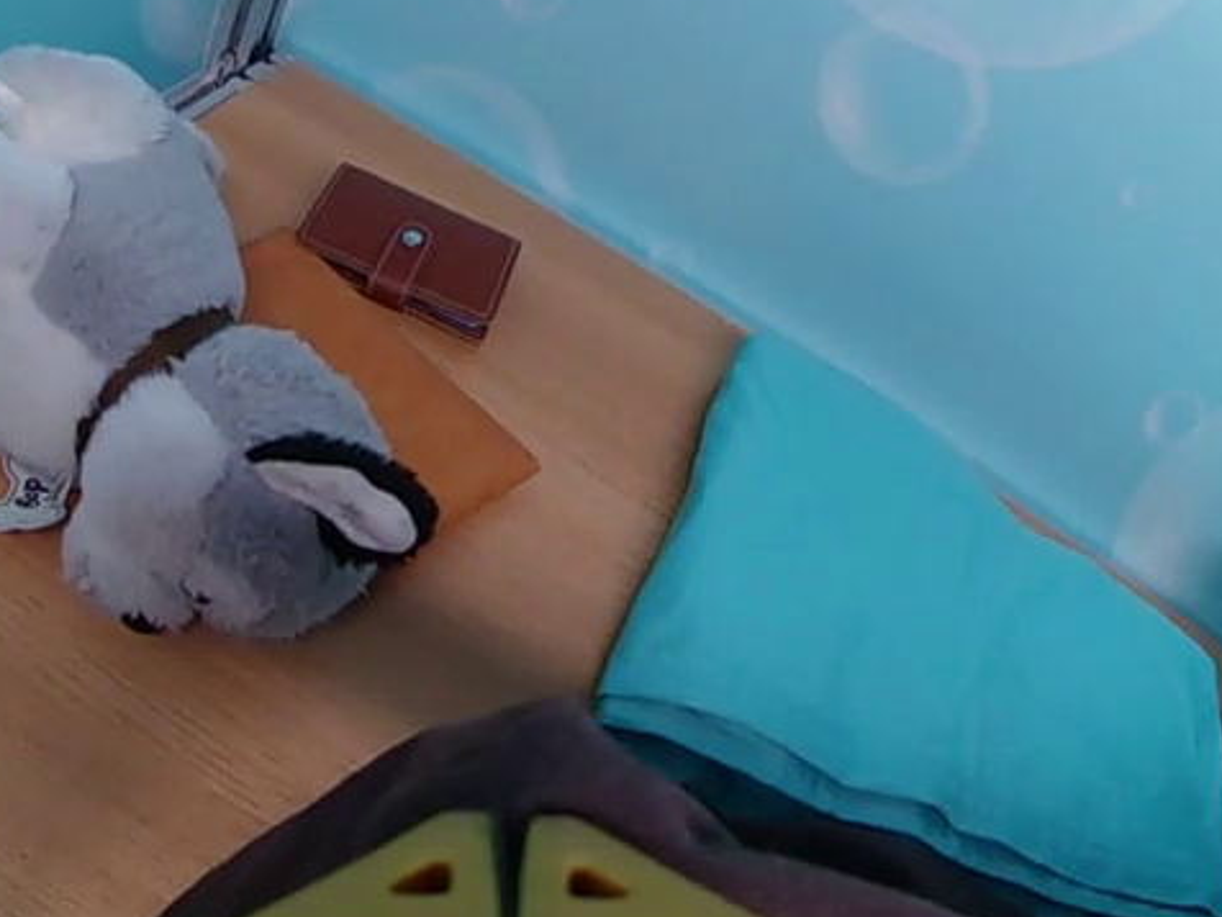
Pulled directly away from the camera, would the grey-and-white plush toy lead the way ahead of the brown wallet?

no

If both were the same real size, which would look smaller in the photo: the brown wallet or the grey-and-white plush toy?

the brown wallet

Which way do you tap the brown wallet, right or left in this view, to close the gap between it and the grey-and-white plush toy?

left

If x increases rightward in the image, is the image x of the brown wallet minus the image x of the grey-and-white plush toy negative or positive?

positive

